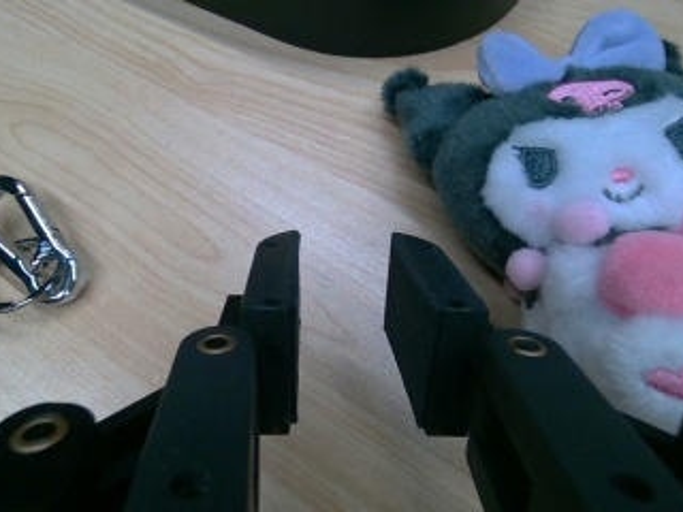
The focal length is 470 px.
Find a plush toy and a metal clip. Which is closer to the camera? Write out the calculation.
Plush toy: at (585, 154), depth ≈ 10.5 cm
Metal clip: at (39, 259), depth ≈ 13.9 cm
Depths: 10.5 < 13.9
Closer to the camera: plush toy
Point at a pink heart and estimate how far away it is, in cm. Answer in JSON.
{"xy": [679, 382], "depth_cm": 7.9}
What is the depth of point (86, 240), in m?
0.153
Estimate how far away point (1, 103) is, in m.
0.184
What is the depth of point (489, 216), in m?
0.114
